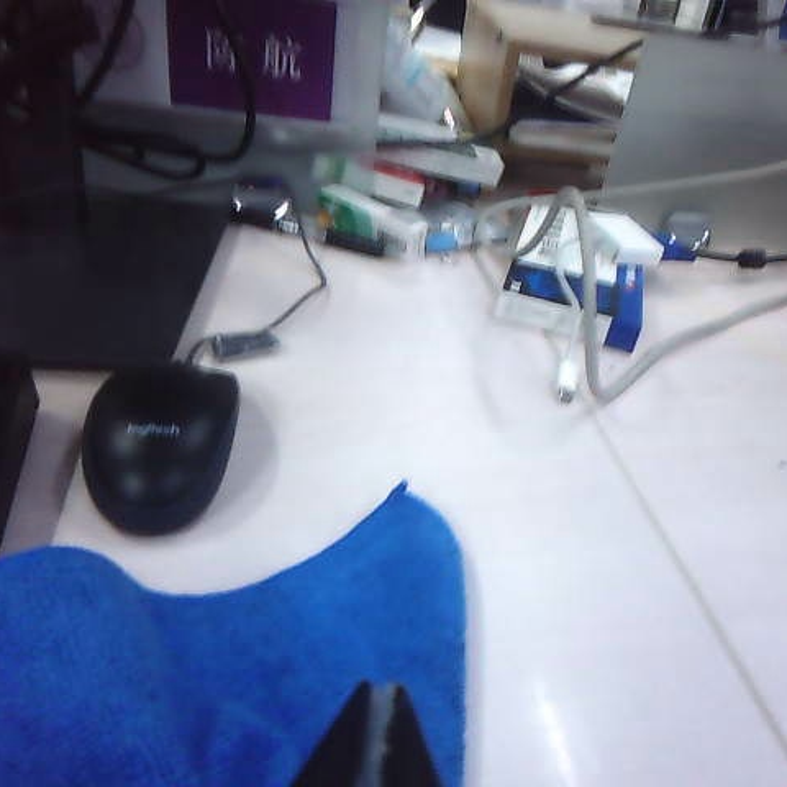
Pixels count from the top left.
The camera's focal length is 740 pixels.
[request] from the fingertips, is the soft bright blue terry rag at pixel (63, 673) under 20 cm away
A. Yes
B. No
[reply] A.
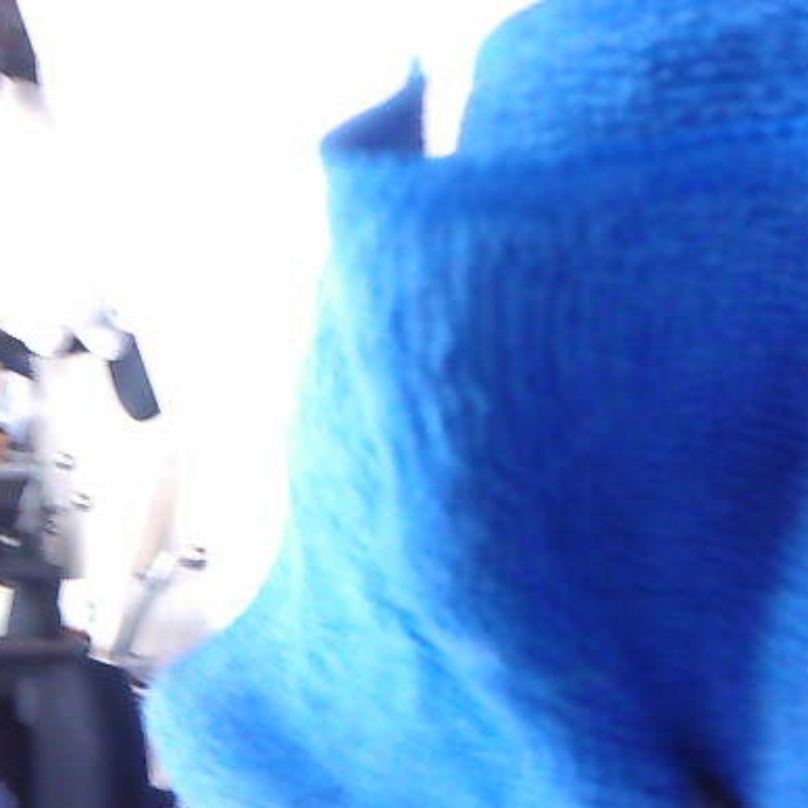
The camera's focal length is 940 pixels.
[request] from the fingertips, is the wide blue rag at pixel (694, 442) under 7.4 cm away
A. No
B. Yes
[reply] B.
